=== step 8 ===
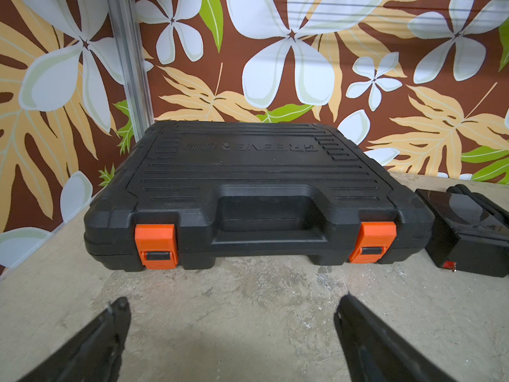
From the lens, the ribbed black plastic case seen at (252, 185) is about 24.5 cm away.
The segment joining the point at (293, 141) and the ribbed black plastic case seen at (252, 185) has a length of 15.0 cm.
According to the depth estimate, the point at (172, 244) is 20.1 cm from the camera.
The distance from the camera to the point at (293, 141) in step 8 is 35.9 cm.
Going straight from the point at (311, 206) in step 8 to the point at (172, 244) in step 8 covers 15.3 cm.
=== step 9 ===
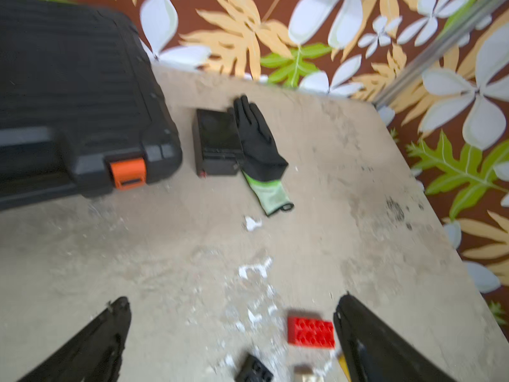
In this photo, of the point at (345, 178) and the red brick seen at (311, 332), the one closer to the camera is the red brick seen at (311, 332).
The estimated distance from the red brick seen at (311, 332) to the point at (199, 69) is 52.4 cm.
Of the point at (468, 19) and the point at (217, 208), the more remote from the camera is the point at (468, 19).
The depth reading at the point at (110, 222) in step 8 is 18.7 cm.
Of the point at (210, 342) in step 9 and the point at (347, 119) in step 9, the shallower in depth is the point at (210, 342) in step 9.
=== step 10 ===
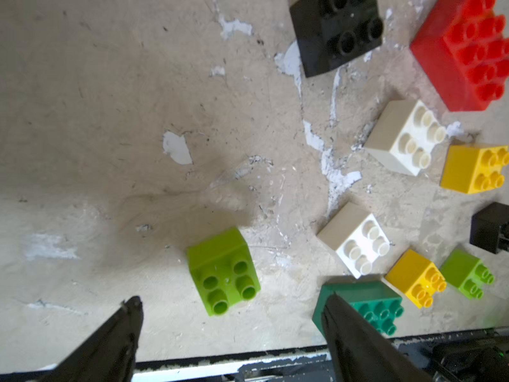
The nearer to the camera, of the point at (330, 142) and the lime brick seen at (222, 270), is the lime brick seen at (222, 270).
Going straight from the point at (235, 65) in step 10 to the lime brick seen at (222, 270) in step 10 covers 9.5 cm.
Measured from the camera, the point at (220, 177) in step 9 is 36.5 cm away.
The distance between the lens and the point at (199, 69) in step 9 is 48.6 cm.
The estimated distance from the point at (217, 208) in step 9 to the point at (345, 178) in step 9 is 32.0 cm.
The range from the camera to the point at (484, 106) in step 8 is 43.7 cm.
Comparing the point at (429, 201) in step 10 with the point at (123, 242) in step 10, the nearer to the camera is the point at (123, 242) in step 10.
